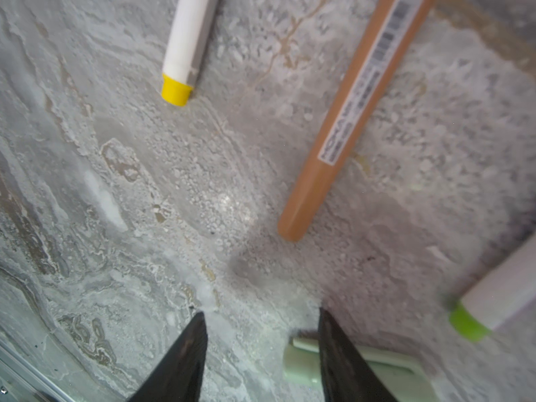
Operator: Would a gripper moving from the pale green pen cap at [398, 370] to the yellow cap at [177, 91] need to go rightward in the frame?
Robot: No.
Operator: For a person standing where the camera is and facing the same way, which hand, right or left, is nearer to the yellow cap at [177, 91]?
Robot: Left.
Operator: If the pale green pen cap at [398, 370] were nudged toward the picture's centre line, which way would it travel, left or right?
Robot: Left.
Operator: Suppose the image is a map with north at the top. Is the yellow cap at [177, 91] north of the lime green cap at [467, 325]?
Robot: Yes.
